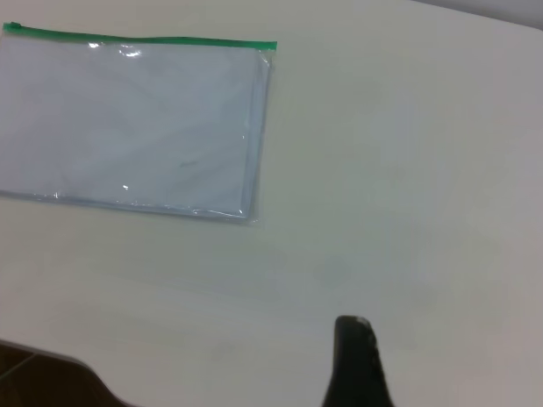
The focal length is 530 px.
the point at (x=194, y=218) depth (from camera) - 20.6 in
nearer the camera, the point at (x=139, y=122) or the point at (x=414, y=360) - the point at (x=414, y=360)
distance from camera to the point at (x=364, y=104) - 24.3 in
